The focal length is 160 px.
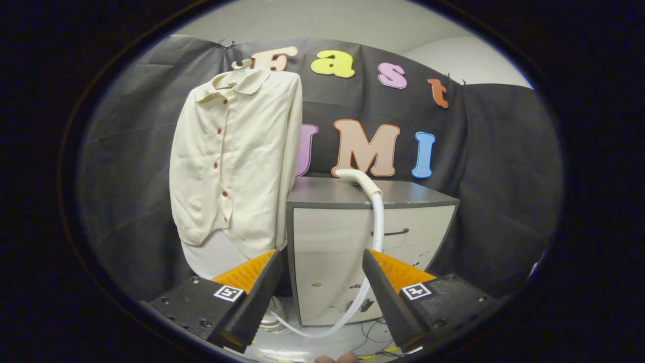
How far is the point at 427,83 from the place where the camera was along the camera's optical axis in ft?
2.376

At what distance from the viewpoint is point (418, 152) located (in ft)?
2.715

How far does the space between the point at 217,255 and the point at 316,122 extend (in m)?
0.740

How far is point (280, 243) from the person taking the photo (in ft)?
1.423

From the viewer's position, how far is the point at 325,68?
25.35 inches

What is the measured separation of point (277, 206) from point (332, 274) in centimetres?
29.5

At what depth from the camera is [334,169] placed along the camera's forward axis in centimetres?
79.1

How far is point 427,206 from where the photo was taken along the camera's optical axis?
406 millimetres

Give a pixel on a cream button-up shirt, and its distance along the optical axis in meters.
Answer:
(234, 161), 0.356 meters

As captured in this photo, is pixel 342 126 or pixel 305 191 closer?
pixel 305 191

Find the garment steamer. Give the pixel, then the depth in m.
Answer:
[360,182], 0.465 m

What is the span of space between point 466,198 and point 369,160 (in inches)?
32.31

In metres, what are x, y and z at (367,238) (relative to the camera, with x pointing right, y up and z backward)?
(0.110, -0.156, -0.416)

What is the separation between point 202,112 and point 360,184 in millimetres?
541

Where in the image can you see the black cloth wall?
[494,176]

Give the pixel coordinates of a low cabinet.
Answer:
(347, 251)

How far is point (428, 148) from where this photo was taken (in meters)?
0.830

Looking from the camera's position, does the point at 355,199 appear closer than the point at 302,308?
Yes

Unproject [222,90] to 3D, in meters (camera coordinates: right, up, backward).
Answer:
(-0.288, 0.310, -0.309)

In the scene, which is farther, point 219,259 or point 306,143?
point 306,143

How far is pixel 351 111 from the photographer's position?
28.52 inches
